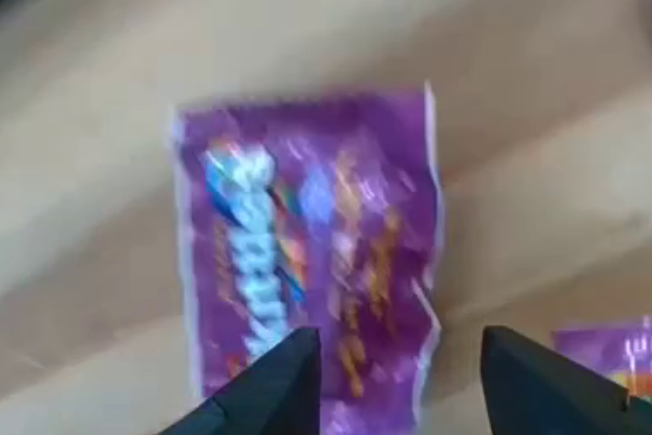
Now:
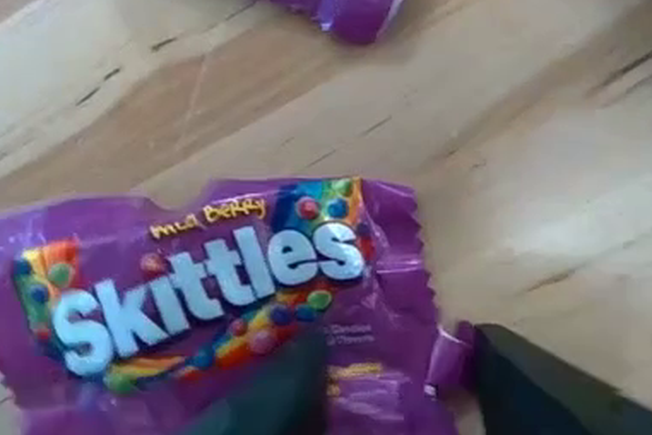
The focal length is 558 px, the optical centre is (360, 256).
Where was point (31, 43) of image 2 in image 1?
[585, 164]
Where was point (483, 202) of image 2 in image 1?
out of view
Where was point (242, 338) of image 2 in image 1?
out of view
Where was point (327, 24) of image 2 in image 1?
out of view
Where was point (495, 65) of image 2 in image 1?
out of view
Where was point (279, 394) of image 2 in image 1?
on the gripper
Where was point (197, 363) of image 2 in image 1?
out of view
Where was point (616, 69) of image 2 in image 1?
out of view
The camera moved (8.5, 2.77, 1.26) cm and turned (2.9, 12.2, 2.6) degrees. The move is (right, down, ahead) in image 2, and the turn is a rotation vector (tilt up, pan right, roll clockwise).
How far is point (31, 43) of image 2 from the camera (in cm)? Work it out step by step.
In image 1: (585, 164)
Lens distortion: small
Corrected for the turn = (585, 164) rotated by (-2.9, -12.2, -2.6) degrees = (452, 191)
Shift in x = 452 - 31 = 421 px
Pixels from centre = 452 - 360 = 92 px
Depth = (focal length · move right - pixels from centre · move ahead) / shift = (558 · 8.5 - 92 · 1.26) / 421 = (4743 - 115.92) / 421 = 4627.08 / 421 = 11.0 cm
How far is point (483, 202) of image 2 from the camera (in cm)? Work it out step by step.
In image 1: out of view, so can't triangulate
Estimated depth ≈ 10.4 cm
